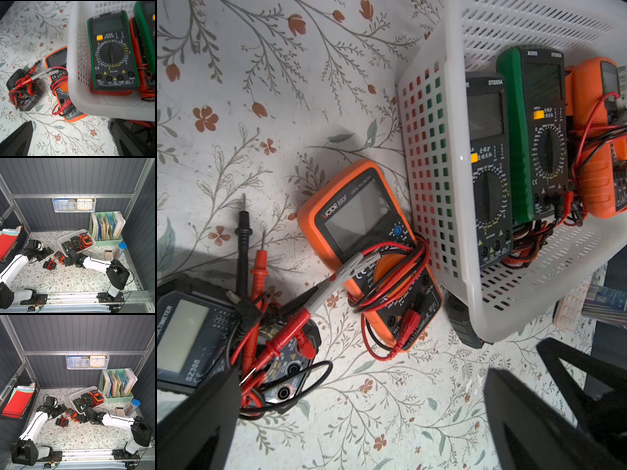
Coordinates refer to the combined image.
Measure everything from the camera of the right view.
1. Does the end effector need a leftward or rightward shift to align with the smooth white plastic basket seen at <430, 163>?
Going by the photo, right.
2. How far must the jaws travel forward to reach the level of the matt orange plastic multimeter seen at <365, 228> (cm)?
Around 13.6 cm forward.
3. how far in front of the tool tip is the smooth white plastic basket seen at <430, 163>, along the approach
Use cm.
About 16.9 cm, forward only.
